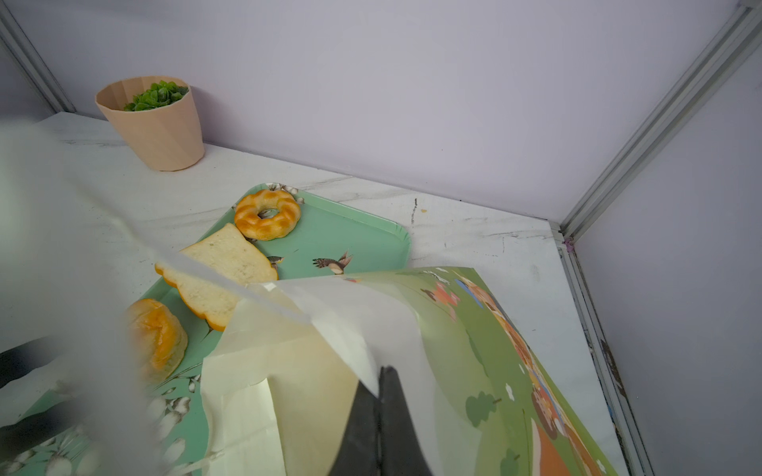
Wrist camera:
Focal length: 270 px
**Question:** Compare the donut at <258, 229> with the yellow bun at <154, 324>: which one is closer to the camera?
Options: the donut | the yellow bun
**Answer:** the yellow bun

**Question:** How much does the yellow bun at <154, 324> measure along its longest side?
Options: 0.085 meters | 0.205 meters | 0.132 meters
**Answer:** 0.085 meters

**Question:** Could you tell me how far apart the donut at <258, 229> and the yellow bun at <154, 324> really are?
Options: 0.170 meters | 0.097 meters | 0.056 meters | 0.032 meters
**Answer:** 0.170 meters

